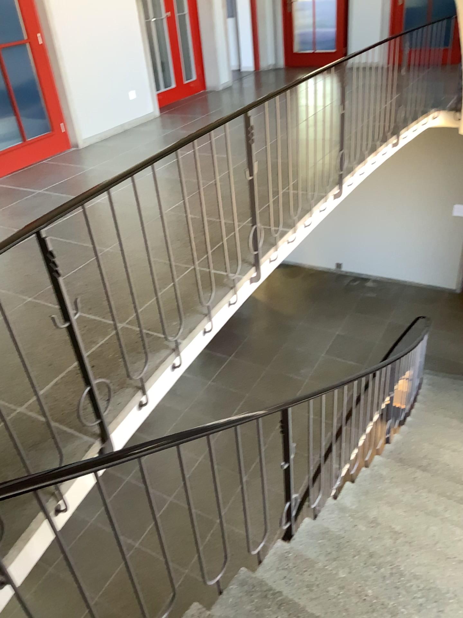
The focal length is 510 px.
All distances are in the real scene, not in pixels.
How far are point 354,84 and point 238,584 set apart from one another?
11.3 ft

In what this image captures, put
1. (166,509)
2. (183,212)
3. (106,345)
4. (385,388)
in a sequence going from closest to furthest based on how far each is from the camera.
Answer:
(166,509), (106,345), (183,212), (385,388)

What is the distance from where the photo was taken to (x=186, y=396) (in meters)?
2.67

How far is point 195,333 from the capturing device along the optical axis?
2691 millimetres

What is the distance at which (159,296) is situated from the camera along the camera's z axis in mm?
2855

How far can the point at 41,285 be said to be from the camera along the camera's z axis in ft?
10.2

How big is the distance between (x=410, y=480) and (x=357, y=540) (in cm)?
108

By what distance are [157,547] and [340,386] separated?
1445 millimetres

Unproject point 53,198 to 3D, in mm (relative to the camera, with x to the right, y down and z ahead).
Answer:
(-1534, -902, 4445)

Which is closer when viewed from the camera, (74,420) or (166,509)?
(166,509)

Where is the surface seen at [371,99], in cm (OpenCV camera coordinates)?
(113, -162, 411)

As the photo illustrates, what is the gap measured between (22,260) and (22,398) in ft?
4.79

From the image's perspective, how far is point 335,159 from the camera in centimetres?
392

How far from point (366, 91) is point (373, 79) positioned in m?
0.11

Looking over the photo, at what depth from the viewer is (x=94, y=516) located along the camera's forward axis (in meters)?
1.85

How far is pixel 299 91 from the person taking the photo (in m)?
3.29

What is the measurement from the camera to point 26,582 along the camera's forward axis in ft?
5.81

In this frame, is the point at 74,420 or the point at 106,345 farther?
the point at 106,345

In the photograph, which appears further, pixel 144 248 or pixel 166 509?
pixel 144 248

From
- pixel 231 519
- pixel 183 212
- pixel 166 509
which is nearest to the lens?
pixel 166 509

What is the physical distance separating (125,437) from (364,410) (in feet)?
5.87

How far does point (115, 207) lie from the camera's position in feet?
13.1

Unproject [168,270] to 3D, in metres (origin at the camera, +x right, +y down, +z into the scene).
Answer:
(-0.31, -0.16, 2.59)
